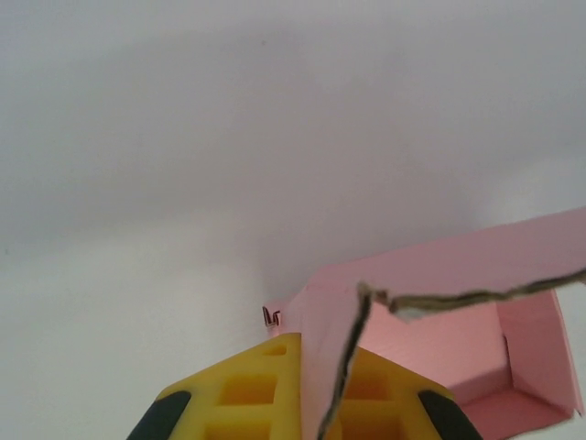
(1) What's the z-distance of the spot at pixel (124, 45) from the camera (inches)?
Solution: Roughly 9 inches.
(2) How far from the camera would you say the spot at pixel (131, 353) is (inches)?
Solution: Roughly 8 inches.
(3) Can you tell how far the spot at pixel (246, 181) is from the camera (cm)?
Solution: Roughly 24 centimeters.
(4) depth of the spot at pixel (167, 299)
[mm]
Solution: Roughly 218 millimeters.
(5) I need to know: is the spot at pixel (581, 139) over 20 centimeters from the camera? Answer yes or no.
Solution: Yes.
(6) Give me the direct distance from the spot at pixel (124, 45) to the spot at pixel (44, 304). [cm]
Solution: Roughly 17 centimeters.
